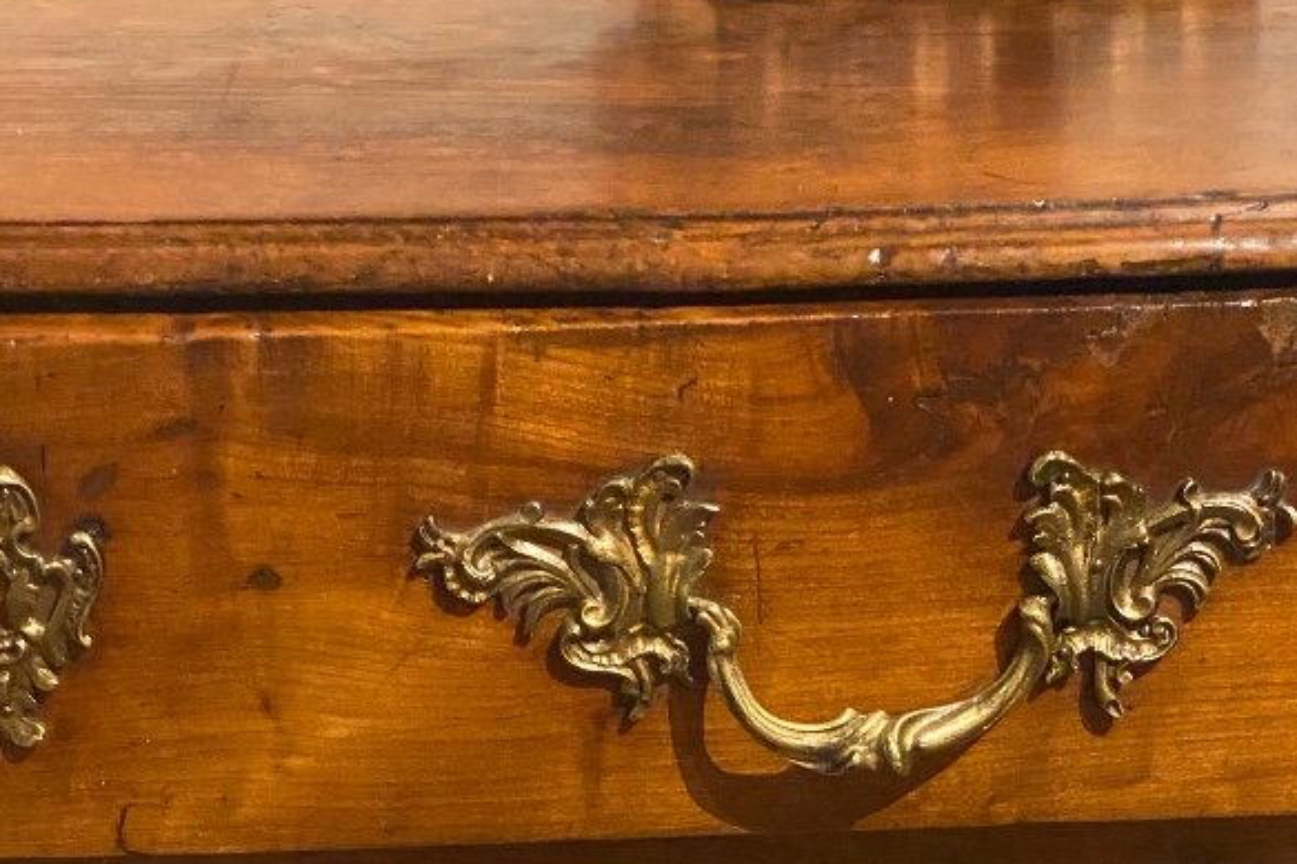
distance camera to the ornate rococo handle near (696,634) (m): 1.2
